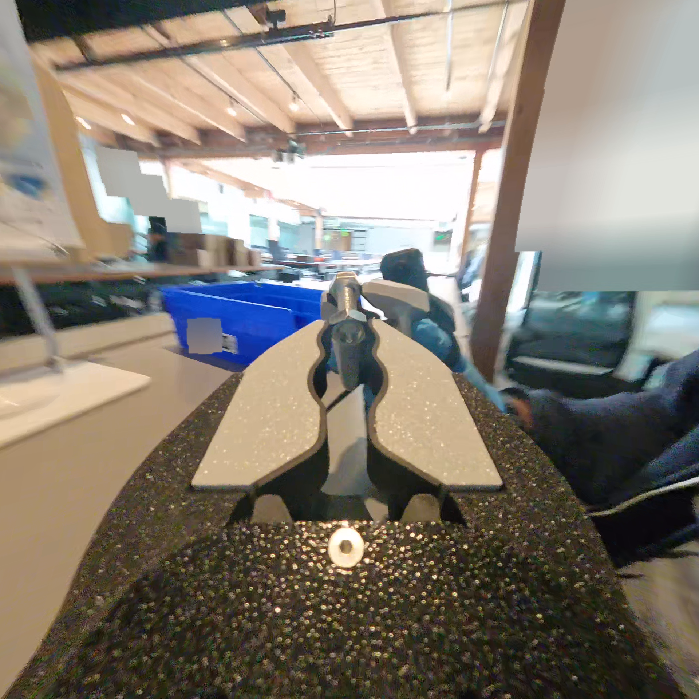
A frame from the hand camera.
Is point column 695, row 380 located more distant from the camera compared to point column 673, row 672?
yes
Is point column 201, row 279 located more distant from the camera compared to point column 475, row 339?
yes
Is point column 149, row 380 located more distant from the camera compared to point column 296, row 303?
no
